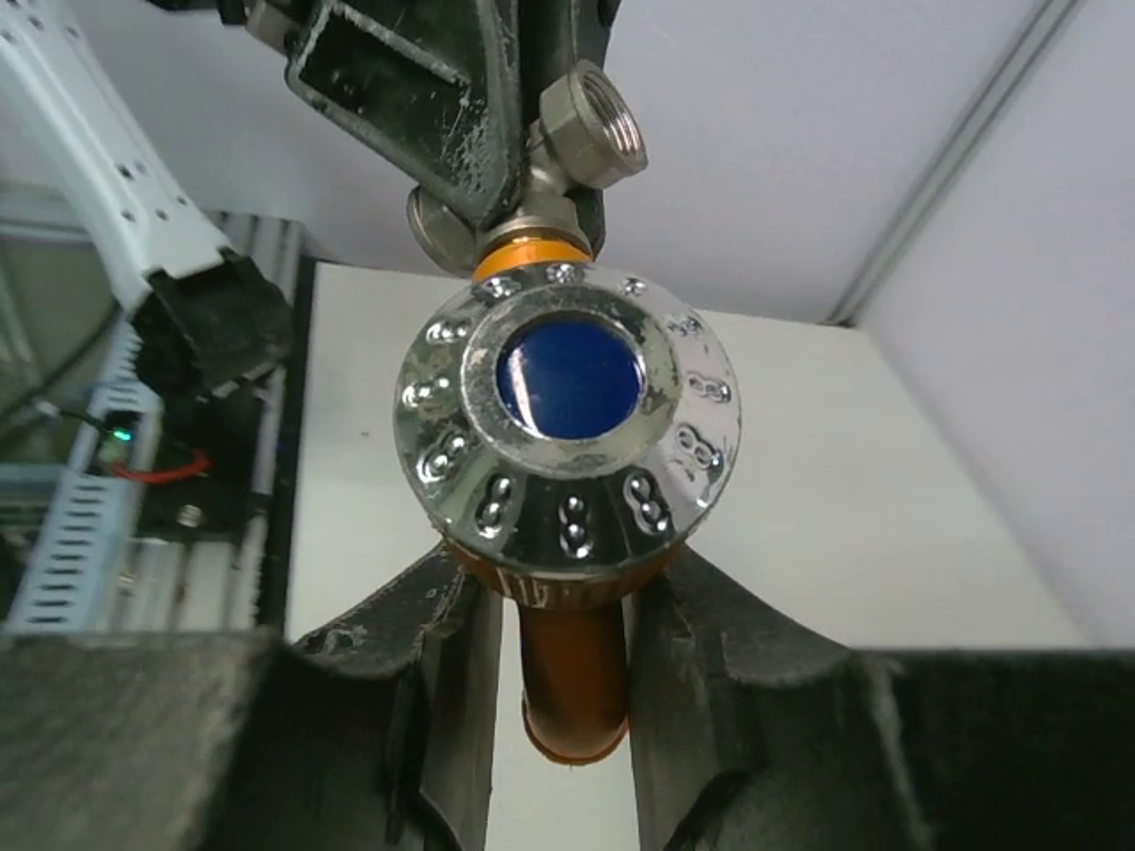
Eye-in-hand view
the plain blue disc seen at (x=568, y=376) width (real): 1.6 cm.
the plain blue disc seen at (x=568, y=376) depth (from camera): 8.1 cm.
